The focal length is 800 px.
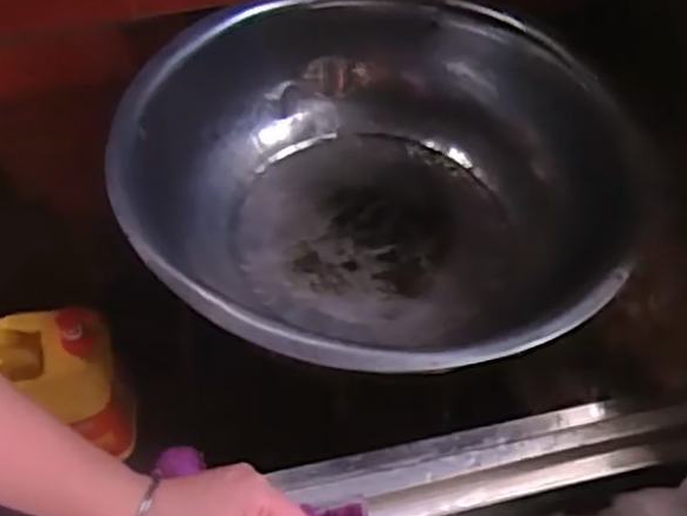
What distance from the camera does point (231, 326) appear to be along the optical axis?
51.1 centimetres

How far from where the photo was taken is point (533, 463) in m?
0.548

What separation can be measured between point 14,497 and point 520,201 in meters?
0.492

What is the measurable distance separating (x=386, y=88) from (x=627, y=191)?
0.790ft

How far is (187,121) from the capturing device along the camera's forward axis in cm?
70.2

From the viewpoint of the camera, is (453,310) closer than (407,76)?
Yes

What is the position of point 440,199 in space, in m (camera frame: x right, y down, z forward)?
(0.089, -0.055, 0.748)

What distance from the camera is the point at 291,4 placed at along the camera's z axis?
28.78 inches

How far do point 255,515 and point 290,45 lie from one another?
18.21 inches

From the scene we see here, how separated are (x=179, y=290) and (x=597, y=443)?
11.92 inches

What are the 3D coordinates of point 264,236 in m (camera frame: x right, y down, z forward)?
(-0.073, -0.020, 0.719)

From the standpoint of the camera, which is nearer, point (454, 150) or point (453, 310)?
point (453, 310)

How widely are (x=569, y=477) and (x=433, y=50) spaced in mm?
401

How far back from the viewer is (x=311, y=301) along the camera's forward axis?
67.7 centimetres

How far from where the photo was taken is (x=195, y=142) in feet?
2.317

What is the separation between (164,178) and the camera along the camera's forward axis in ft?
2.148

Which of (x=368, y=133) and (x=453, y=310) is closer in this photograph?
(x=453, y=310)

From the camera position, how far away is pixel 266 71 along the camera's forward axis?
0.757 metres

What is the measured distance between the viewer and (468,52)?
2.440 ft

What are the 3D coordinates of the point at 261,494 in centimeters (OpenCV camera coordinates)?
(-4.7, 13.5, 45.5)

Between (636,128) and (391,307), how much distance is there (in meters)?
0.257
